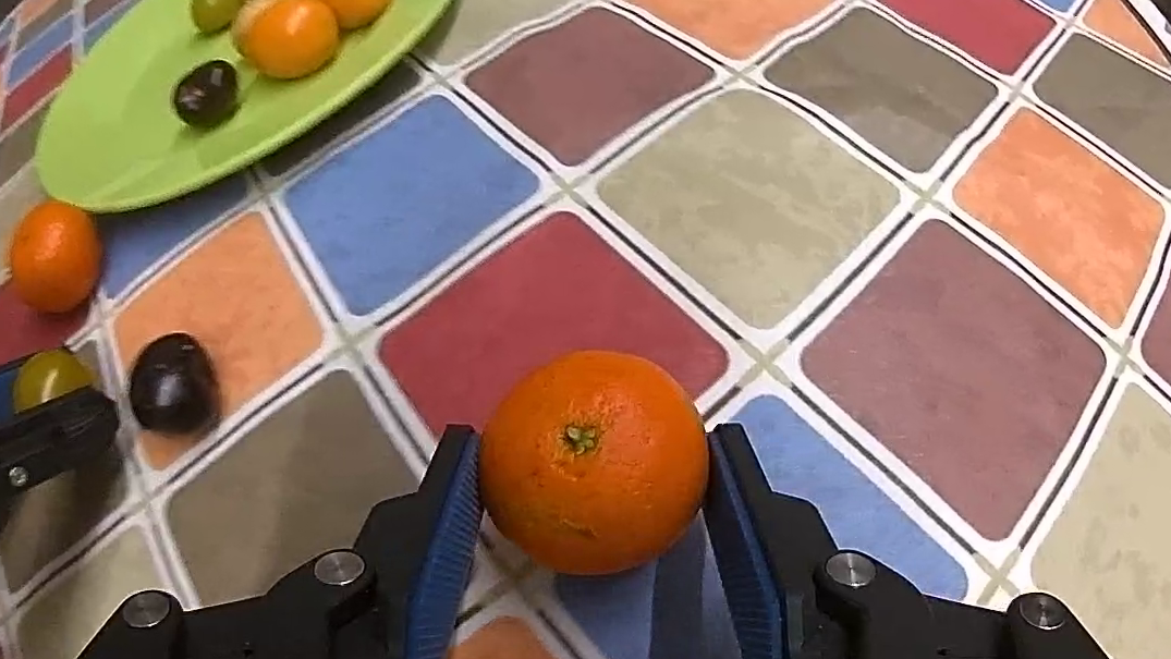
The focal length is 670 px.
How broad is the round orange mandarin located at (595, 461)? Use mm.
39 millimetres.
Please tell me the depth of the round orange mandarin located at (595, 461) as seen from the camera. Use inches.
4.0 inches.
